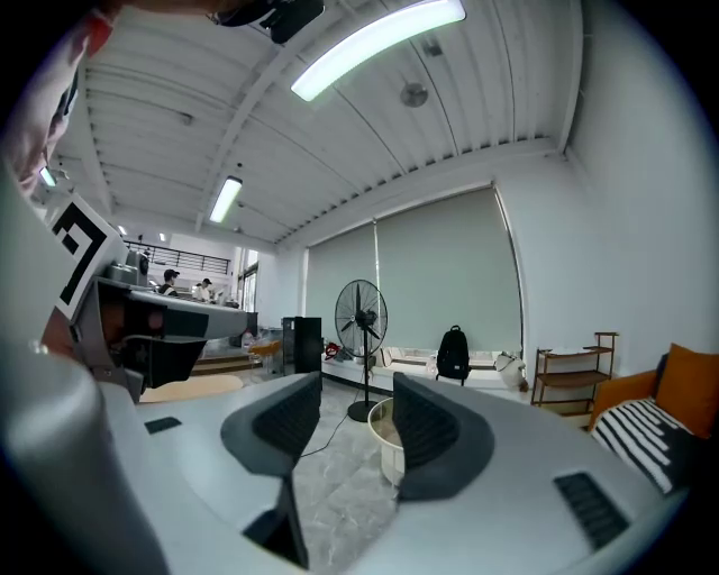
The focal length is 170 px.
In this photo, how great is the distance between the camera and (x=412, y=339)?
1935 mm

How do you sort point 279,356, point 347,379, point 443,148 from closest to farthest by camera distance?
point 443,148, point 347,379, point 279,356

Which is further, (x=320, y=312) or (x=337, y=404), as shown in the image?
(x=320, y=312)

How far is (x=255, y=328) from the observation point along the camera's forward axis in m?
3.50

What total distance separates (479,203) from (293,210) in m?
2.66

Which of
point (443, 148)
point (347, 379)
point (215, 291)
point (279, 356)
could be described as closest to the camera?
point (443, 148)

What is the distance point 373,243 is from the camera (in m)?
2.42

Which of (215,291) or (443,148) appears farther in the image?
(215,291)

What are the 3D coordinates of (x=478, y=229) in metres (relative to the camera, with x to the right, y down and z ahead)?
(1.311, -0.678, 1.607)

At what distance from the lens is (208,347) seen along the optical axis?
283.4 centimetres

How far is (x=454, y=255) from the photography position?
1749 millimetres

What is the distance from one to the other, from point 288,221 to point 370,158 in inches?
74.99

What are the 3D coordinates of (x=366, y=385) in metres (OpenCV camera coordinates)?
(0.073, 0.963, 1.594)

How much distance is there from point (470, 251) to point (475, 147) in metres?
1.21

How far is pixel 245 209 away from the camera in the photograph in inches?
90.64

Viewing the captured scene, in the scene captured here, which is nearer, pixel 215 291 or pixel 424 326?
pixel 424 326

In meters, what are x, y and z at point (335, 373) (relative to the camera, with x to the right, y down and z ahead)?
(-0.360, 1.229, 2.374)

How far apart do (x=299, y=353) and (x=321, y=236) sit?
2.01 metres

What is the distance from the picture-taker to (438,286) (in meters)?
1.82

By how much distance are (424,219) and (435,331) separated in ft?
4.54

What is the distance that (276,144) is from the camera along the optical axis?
4.353ft

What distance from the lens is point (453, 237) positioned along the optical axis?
1.77m

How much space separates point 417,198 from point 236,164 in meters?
2.23
